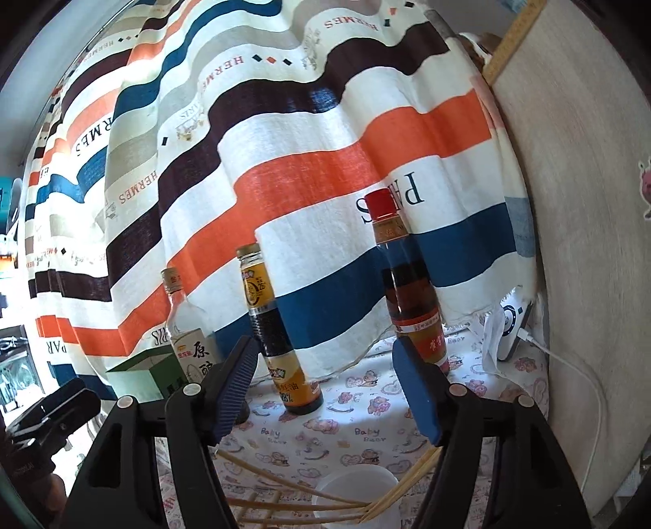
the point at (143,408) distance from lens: 6.1 cm
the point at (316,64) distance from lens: 27.9 cm
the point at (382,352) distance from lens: 38.2 cm
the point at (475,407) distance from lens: 6.2 cm
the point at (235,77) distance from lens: 23.4 cm
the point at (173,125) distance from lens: 30.2 cm
